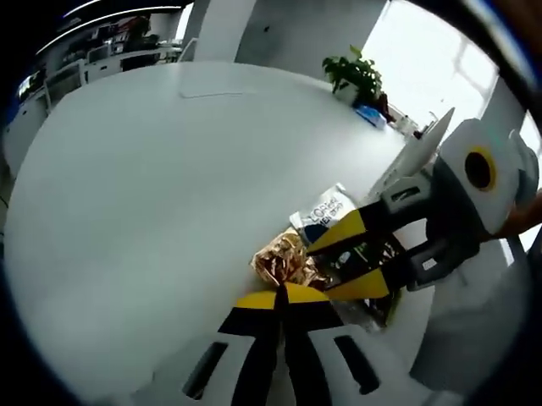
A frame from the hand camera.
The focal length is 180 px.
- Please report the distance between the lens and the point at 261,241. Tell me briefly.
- The estimated depth of the point at 261,241 from the camera is 15.2 centimeters.
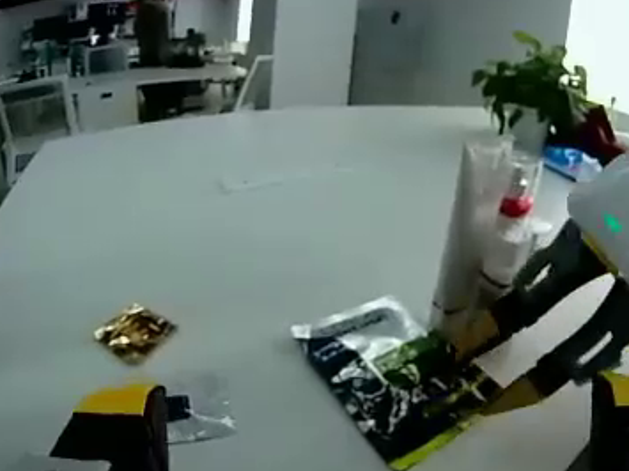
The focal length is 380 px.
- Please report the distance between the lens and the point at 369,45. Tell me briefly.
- The estimated depth of the point at 369,45 from the camera is 341.0 centimeters.
